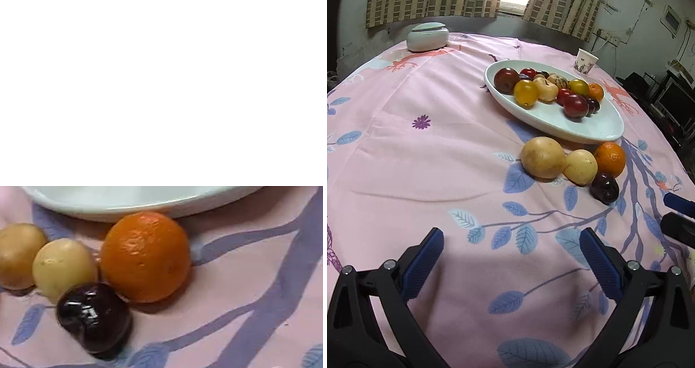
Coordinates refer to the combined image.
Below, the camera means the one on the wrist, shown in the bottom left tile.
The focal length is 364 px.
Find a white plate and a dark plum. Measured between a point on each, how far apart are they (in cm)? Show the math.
White plate: pixel (121, 188), depth ≈ 25.8 cm
Dark plum: pixel (96, 320), depth ≈ 17.0 cm
Offset across the image ≈ 8.4 cm
Depth offset = 25.8 - 17.0 = 8.8 cm
Distance = √(offset across the image² + depth offset²) = √(8.4² + 8.8²) = 12.2 cm
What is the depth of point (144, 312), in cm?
19.0
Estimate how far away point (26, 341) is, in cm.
20.0
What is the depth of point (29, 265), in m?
0.213
